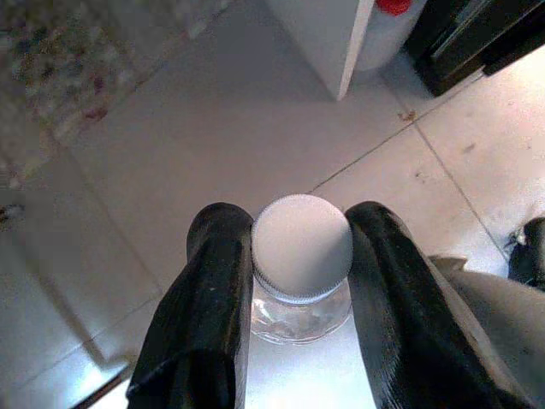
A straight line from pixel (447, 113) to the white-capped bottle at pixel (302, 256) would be 62.9 centimetres long.
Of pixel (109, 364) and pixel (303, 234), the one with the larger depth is pixel (109, 364).
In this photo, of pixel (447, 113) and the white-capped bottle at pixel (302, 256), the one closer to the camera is the white-capped bottle at pixel (302, 256).
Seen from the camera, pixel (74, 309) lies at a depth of 77.9 centimetres.
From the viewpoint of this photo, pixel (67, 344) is 79.2 centimetres away.
